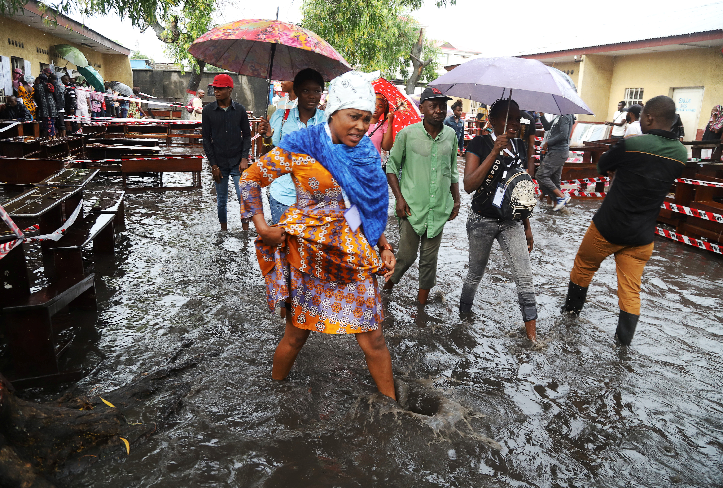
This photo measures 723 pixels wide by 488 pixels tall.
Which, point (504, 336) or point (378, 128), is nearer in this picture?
point (504, 336)

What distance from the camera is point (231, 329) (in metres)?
4.14

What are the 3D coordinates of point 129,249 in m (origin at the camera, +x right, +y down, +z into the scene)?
(-2.79, 0.06, 6.10)

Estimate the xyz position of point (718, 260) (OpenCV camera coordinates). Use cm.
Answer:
(497, 23, 705)

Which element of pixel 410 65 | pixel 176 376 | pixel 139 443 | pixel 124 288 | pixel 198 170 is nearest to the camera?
pixel 139 443

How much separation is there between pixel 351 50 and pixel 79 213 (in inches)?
494

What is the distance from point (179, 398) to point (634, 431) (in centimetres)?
276

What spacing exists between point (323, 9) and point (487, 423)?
48.2 feet

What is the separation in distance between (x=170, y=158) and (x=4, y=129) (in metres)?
2.73

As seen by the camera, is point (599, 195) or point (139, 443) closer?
point (139, 443)

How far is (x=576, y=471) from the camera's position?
8.73ft

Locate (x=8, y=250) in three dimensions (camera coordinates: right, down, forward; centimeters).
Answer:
(-214, 4, 308)

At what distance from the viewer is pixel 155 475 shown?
94.3 inches

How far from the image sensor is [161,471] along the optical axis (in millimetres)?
2426

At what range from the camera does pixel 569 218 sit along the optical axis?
929 centimetres

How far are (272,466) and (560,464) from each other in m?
1.52

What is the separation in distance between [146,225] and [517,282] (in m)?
5.35

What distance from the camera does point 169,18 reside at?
16.8 metres

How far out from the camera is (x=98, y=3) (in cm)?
579

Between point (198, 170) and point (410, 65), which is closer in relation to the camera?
point (198, 170)

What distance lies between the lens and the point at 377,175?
2.78 m

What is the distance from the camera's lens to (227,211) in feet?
27.9

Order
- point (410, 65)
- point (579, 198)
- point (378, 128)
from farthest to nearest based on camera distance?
point (410, 65) > point (579, 198) > point (378, 128)
